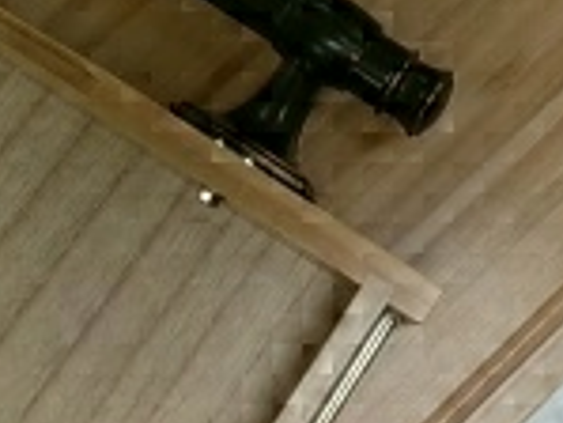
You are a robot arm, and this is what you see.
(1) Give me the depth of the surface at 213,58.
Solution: About 43.8 cm from the camera.
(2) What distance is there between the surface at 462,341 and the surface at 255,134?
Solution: It comes to 12.7 cm.
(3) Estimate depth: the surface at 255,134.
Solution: The depth is 35.1 cm.
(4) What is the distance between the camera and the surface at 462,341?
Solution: About 42.7 cm.
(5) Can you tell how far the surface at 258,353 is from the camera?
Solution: 41.7 cm from the camera.
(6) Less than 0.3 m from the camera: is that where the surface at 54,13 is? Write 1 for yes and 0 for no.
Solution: 0
